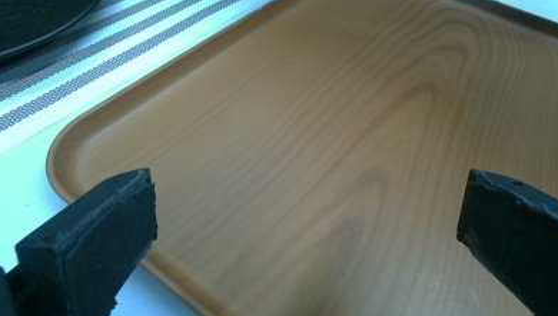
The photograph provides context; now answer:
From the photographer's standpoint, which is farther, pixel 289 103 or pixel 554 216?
pixel 289 103

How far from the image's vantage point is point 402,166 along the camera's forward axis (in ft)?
0.590

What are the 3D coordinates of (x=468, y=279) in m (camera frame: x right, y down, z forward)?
(0.088, 0.057, 0.143)

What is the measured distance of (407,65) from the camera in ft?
0.795

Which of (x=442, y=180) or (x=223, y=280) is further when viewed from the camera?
(x=442, y=180)

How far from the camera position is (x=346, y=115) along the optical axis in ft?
0.658

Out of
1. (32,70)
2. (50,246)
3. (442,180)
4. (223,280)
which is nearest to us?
(50,246)

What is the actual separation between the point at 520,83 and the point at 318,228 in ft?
0.716

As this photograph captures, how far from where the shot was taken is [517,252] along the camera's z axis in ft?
0.231

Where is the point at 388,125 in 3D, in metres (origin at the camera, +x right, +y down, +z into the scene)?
(0.070, -0.021, 0.199)

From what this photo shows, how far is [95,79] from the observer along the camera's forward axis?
19.9cm

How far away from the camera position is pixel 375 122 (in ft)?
0.654

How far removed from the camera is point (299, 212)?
15.4 centimetres

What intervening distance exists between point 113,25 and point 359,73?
0.626 ft

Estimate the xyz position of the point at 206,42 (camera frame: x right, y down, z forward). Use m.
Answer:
(-0.050, -0.080, 0.213)

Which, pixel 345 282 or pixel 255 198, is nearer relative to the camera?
pixel 345 282

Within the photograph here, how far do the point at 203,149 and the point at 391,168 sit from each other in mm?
106

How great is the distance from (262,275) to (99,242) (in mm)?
85

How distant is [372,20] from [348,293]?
0.239m

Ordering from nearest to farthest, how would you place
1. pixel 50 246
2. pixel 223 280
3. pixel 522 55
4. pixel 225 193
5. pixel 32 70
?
1. pixel 50 246
2. pixel 223 280
3. pixel 225 193
4. pixel 32 70
5. pixel 522 55

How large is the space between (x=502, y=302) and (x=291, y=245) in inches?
3.88

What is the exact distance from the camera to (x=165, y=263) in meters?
0.132

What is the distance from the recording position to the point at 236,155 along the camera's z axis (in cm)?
17.1
